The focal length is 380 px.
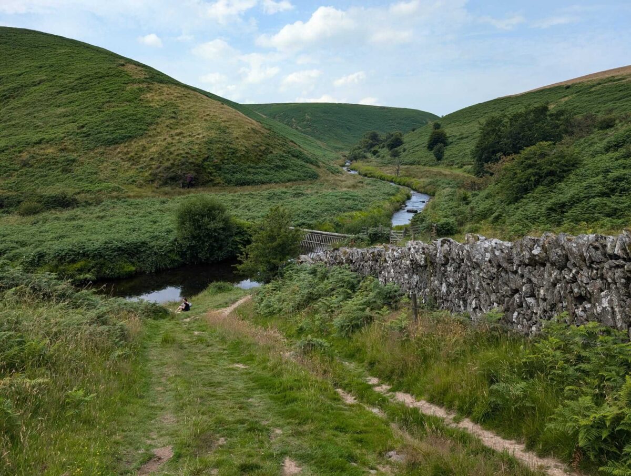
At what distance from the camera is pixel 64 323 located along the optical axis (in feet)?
31.4

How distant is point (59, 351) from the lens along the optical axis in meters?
7.68

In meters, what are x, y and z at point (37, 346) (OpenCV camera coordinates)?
(-5.37, 2.10, 7.33)

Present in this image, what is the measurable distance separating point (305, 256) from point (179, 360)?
13294mm

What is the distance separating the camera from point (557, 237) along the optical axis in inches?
286

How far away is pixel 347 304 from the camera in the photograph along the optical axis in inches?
474

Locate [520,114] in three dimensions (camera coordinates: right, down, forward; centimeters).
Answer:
(2615, -1575, 4847)

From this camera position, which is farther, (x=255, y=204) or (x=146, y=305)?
(x=255, y=204)

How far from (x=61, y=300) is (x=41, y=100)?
3055 inches

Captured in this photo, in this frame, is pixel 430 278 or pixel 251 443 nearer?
pixel 251 443

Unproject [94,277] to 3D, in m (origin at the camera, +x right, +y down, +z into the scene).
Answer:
(-16.31, 2.93, 28.00)

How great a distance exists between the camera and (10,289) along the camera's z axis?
11.6 metres

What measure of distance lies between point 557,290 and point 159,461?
7165 mm

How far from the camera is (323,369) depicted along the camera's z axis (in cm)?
864

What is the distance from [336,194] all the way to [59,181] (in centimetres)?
3797

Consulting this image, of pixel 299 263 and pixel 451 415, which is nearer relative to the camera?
pixel 451 415

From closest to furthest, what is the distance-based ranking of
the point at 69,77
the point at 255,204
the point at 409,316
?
the point at 409,316
the point at 255,204
the point at 69,77

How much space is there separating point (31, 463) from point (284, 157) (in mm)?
71457

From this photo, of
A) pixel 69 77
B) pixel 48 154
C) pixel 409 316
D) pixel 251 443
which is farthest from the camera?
pixel 69 77

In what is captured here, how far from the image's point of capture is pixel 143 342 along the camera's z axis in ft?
40.7

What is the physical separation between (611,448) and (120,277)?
32.3 meters

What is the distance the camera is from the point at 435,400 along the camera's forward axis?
22.2ft

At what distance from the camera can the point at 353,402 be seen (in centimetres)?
731
